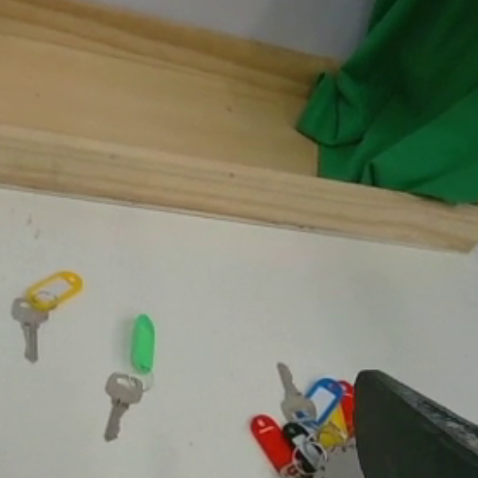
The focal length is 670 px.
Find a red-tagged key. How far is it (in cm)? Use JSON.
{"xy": [277, 447], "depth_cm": 46.4}
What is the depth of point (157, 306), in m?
0.513
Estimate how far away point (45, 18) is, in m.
0.664
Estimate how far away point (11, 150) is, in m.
0.512
